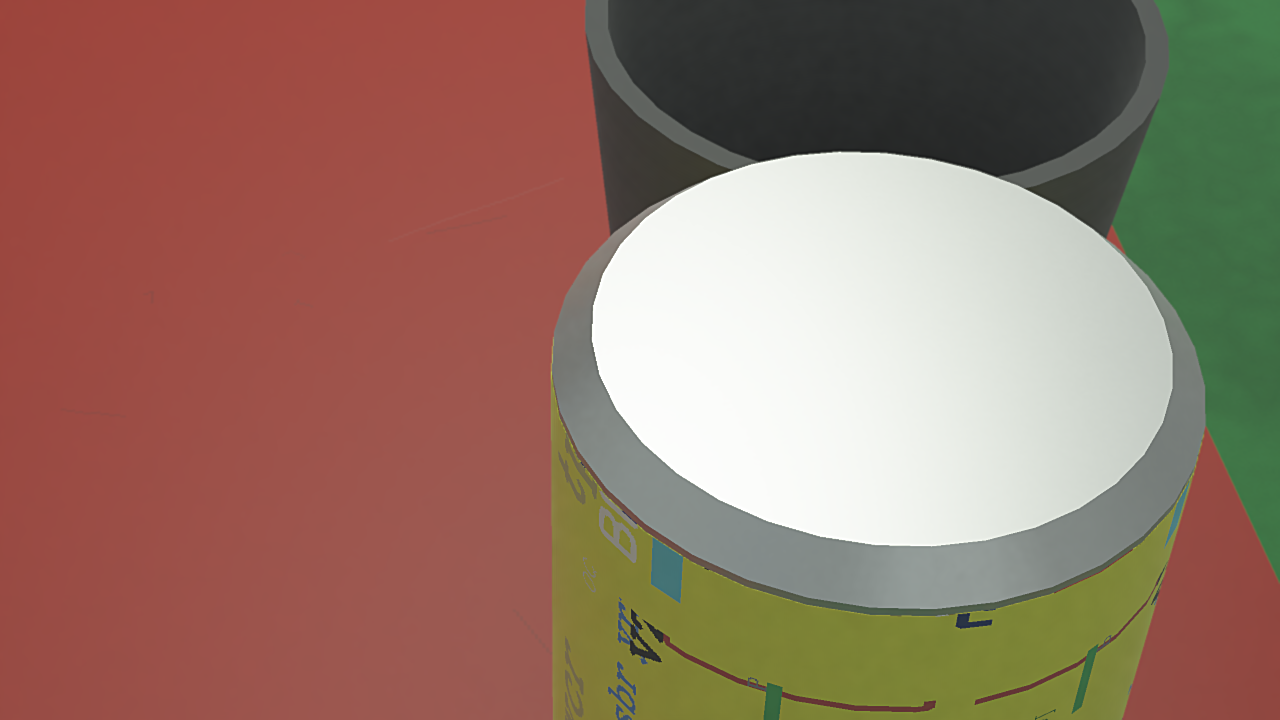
Comparing how far the point at (553, 540) and the point at (143, 172) are from the camera, the nearer is the point at (553, 540).
Comparing how far the point at (839, 376) and the point at (1214, 549) are from the camera, the nearer is the point at (839, 376).
Comparing how far the point at (681, 41) and the point at (189, 168) are from the camera, the nearer is the point at (681, 41).
The photo places the point at (482, 532) at a depth of 36 centimetres.
Going straight from the point at (143, 172) to the point at (1214, 549) covers 22 centimetres.
